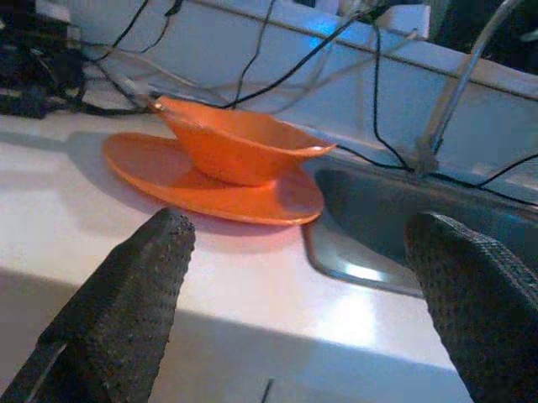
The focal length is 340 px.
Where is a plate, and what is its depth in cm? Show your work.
Pixel: (198, 192)
Opposite edges: (105, 157), (322, 207)
Size in pixels = sqrt((322 - 105)**2 + (207 - 157)**2) = 223 px
Actual size ~ 21.5 cm
Distance = focal length * actual size / size in pixels = 340 * 21.5 / 223 = 32.8 cm
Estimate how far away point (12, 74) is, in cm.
40.0
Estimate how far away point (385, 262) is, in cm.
30.8
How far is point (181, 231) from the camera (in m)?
0.093
